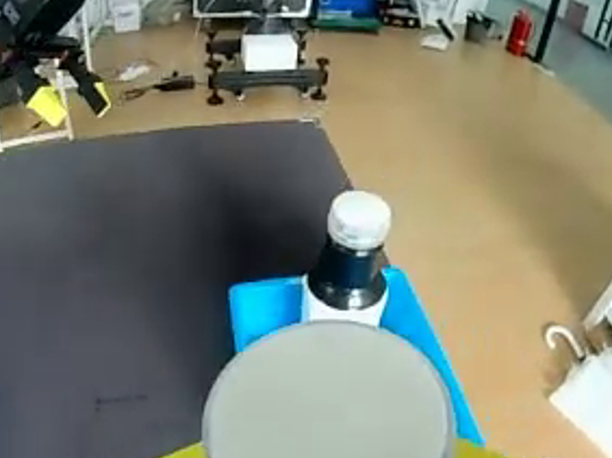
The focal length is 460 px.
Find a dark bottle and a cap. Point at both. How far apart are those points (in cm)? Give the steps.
Dark bottle: pixel (346, 287), depth: about 32.1 cm
Cap: pixel (361, 215), depth: about 29.3 cm
Offset in the image plane: about 4.8 cm
Depth offset = 32.1 - 29.3 = 2.8 cm
Distance = sqrt(offset in the image plane^2 + depth offset^2) = sqrt(4.8^2 + 2.8^2) = 5.6 cm
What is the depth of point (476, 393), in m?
1.360
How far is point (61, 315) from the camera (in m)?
0.427
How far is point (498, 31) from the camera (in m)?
4.037
